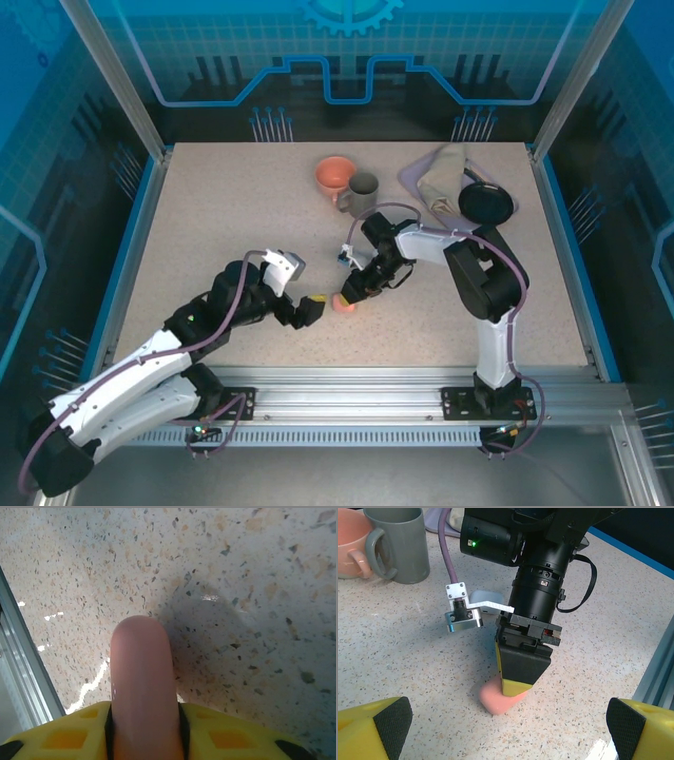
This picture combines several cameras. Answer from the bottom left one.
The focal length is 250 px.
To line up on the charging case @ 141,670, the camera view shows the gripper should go up.
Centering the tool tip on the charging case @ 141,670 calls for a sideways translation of 0.2 centimeters left.
